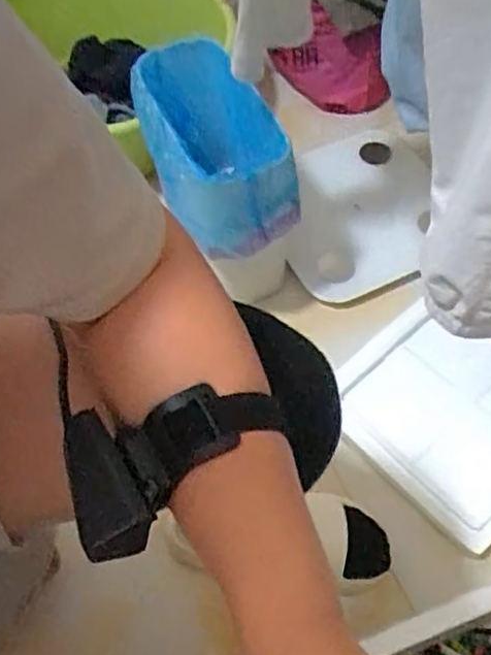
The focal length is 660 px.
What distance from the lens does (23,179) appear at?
296mm

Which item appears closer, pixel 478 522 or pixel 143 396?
pixel 143 396

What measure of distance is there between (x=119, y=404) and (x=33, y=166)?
0.12m

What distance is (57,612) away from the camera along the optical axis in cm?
78.0

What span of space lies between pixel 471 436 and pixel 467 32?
2.020 feet

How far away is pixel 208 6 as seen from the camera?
3.919 ft

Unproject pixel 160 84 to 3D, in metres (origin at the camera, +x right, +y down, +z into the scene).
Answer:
(-0.113, -0.323, 0.897)

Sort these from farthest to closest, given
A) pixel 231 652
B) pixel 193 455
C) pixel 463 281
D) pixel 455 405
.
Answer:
pixel 455 405, pixel 231 652, pixel 463 281, pixel 193 455

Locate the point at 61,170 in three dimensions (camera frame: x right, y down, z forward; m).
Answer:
(-0.083, -0.071, 0.305)

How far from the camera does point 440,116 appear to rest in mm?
391

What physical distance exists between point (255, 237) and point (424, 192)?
1.194ft

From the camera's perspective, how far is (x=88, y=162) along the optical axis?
314 millimetres

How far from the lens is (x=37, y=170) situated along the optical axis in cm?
29.9

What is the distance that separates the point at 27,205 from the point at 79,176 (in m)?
0.03

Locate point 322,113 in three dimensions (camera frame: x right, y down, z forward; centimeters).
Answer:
(13.6, -37.5, 117.4)

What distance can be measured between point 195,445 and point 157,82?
0.71 m

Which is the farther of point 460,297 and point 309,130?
point 309,130

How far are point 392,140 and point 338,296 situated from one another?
30.4 centimetres

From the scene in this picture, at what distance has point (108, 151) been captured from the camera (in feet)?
1.06

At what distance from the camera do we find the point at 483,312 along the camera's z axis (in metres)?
0.43

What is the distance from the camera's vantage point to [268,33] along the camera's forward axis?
1.04m

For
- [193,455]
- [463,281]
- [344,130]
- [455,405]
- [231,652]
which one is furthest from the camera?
[344,130]
